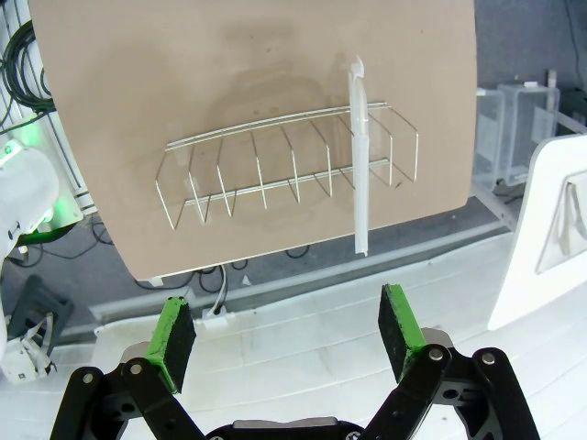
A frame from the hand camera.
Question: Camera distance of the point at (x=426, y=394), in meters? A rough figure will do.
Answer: 0.08 meters

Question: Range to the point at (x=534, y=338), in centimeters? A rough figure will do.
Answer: 129 centimeters

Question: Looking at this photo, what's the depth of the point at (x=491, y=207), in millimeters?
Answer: 840 millimeters

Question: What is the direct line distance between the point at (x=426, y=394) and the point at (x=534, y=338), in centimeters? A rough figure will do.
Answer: 174 centimeters

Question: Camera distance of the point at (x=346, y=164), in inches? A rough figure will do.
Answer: 18 inches

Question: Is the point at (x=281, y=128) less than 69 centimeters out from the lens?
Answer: Yes

